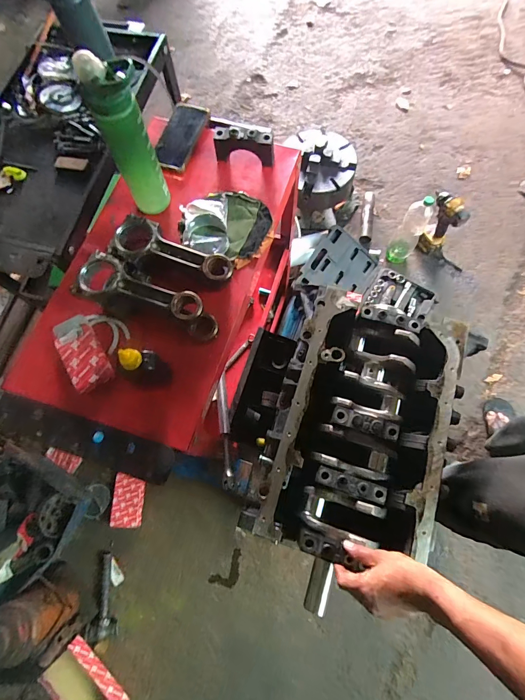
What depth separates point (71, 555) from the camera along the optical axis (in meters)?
1.122

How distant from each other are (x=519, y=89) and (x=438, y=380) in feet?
6.954

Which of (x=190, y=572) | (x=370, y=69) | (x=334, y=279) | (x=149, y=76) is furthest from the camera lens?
(x=370, y=69)

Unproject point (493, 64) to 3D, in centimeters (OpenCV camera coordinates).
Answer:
(127.6, -157.6, 193.2)

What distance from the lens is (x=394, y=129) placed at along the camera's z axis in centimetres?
178.0

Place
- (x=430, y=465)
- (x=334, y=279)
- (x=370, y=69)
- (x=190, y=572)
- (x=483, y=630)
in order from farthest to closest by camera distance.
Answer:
(x=370, y=69) → (x=334, y=279) → (x=190, y=572) → (x=430, y=465) → (x=483, y=630)

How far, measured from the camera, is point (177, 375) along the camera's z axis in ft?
1.931

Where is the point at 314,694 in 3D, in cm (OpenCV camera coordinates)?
(15.9, 105.7, 107.3)

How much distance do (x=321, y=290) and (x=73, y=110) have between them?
723 mm

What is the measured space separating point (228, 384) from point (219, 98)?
171.5 cm

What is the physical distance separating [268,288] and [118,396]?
583 mm

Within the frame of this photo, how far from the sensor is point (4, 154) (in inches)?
31.35

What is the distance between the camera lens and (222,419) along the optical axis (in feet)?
2.798

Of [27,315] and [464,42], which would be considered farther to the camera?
[464,42]

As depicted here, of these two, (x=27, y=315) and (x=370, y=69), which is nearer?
(x=27, y=315)

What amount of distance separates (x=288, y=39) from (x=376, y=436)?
245.7cm

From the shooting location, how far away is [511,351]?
4.422 ft

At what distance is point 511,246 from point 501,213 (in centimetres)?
18.0

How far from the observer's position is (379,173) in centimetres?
166.2

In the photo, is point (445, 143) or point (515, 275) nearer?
point (515, 275)

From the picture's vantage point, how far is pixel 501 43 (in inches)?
78.23

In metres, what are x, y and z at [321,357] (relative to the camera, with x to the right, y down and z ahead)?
(0.109, 0.013, 0.647)

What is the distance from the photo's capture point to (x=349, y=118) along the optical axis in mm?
1803
